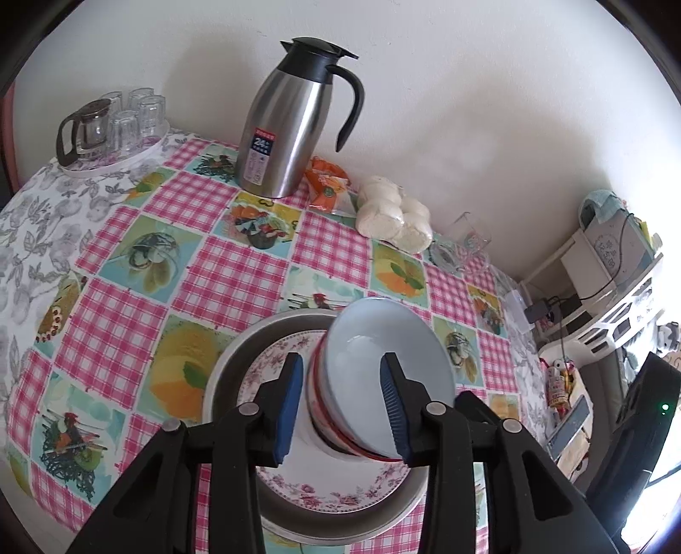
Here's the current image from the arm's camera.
Which is farther from the spot the photo was taken from, the floral plate at pixel column 341, row 497 or the spot at pixel column 203, row 376?
The spot at pixel column 203, row 376
Which is farther from the spot the photo was taken from, the spot at pixel column 442, row 223 or the spot at pixel column 453, row 434?
The spot at pixel column 442, row 223
Which is farther from the spot the photo was taken from, the spot at pixel column 193, row 117 or the spot at pixel column 509, row 208?
The spot at pixel column 509, row 208
Which is farther from the spot the photo was taken from, the spot at pixel column 433, row 82 or the spot at pixel column 220, row 314?
The spot at pixel column 433, row 82
